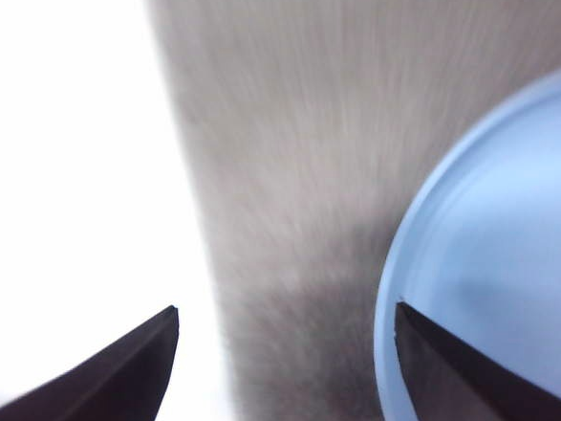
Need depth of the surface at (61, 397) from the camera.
3.0 in.
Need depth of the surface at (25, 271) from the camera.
7.1 in.
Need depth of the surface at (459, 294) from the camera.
6.9 in.
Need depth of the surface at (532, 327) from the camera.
6.7 in.
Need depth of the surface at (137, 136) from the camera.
7.0 in.
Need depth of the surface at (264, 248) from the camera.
7.1 in.
